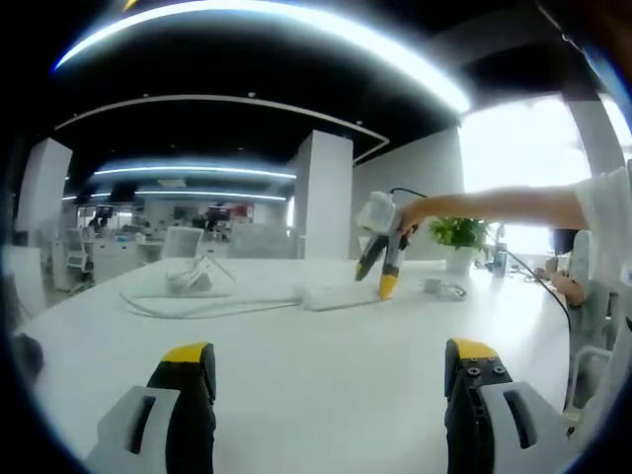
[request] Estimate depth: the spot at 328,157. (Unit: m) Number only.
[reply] 2.853
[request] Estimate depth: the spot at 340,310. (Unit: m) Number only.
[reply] 0.308
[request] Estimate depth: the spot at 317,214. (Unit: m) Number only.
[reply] 2.804
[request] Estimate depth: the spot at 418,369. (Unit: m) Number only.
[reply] 0.144
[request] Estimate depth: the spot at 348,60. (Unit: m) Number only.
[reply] 1.454
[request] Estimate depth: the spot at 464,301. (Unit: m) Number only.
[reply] 0.340
